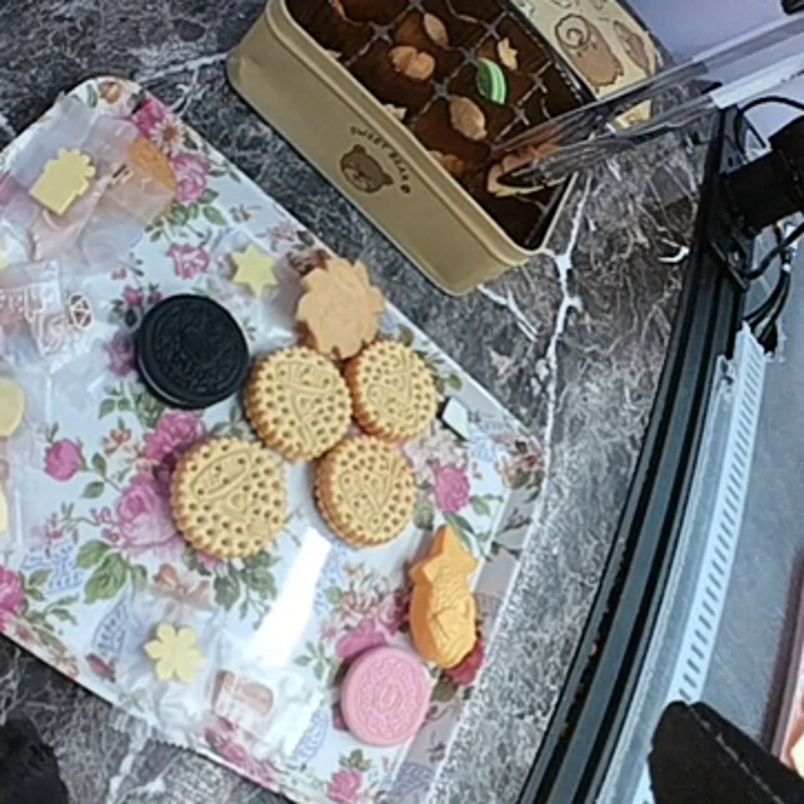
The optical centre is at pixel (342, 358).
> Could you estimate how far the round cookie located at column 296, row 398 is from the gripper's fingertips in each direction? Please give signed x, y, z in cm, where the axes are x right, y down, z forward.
(-2.2, -3.8, 22.2)
